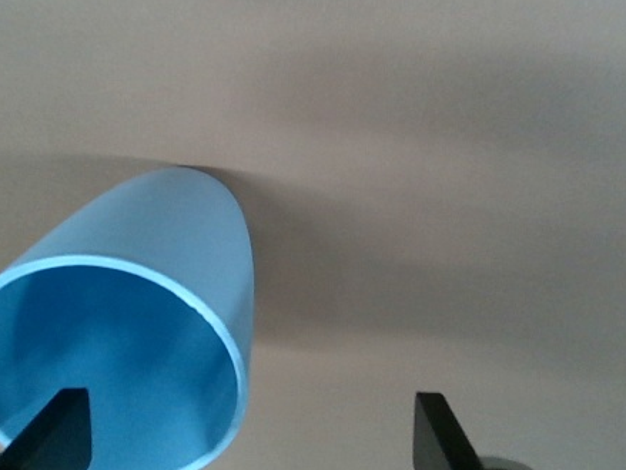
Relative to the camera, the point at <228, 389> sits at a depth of 16.9 centimeters.
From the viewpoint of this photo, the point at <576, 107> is 21.8 centimeters away.
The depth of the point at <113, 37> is 20.6 centimeters.
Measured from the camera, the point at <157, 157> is 22.7 centimeters away.
